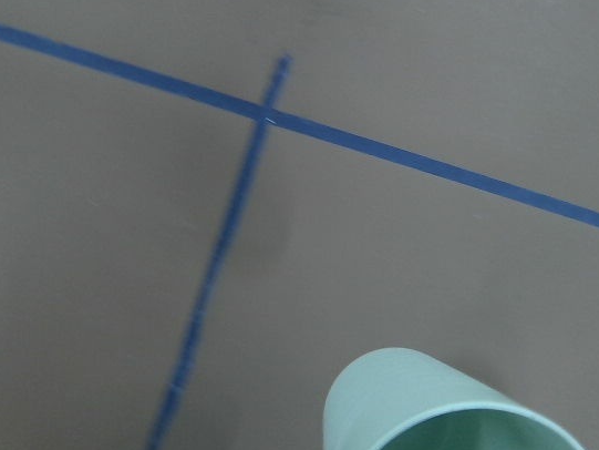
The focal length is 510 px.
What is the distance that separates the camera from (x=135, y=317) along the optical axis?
32.6cm

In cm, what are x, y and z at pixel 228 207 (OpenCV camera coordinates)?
(-4.5, -1.1, 32.4)

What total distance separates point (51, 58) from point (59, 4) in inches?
1.25

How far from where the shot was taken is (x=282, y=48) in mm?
324

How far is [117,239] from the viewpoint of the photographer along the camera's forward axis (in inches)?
12.73

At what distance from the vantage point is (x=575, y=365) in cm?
36.4

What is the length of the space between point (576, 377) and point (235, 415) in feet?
0.788

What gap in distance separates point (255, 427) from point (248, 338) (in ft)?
0.193

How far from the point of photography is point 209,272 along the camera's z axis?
0.326m

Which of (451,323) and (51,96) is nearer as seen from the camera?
(51,96)

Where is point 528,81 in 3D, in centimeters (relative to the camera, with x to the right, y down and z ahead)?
(15.3, -9.6, 34.4)

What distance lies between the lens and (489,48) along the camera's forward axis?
338 mm

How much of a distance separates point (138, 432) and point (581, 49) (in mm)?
384

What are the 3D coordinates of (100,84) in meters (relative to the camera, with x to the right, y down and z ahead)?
(-0.124, -0.087, 0.319)

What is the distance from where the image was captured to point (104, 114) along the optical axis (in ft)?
1.051

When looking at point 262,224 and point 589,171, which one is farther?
point 589,171

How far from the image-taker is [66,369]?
32.3 centimetres

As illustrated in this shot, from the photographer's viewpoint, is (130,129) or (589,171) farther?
(589,171)

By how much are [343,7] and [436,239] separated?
162 millimetres

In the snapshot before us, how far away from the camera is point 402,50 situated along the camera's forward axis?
33.2cm

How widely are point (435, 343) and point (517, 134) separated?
150 millimetres
